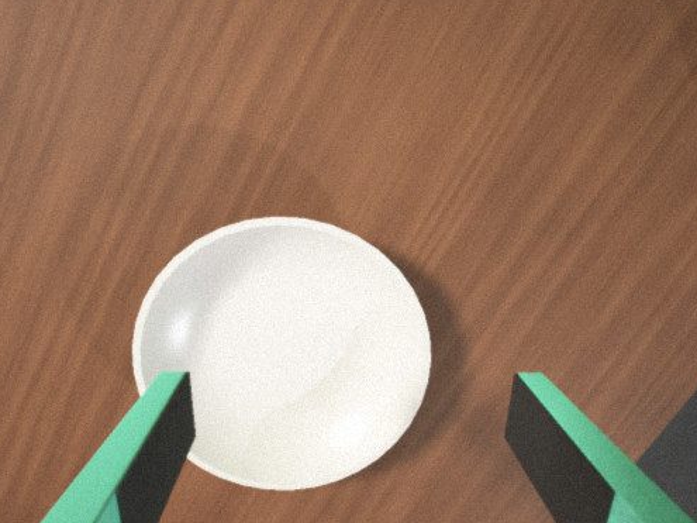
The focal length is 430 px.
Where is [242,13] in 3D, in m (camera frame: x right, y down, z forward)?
(-0.040, -0.092, 0.163)

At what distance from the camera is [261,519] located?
213 mm

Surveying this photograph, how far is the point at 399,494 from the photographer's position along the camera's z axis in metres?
0.22

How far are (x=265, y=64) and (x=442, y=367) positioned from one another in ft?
0.49

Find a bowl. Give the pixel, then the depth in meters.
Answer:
(286,350), 0.190 meters

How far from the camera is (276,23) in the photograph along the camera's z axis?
0.16m

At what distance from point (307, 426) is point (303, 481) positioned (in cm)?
2.3

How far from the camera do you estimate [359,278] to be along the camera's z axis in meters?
0.18

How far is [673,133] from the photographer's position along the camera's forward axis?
0.19 meters

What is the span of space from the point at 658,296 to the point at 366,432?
0.480 ft

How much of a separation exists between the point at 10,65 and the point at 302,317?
0.15 meters

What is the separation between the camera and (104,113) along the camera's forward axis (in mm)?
166

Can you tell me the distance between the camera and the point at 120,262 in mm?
179

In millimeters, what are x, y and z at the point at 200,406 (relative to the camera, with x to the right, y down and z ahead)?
(-66, 64, 185)

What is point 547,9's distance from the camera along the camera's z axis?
0.17 meters
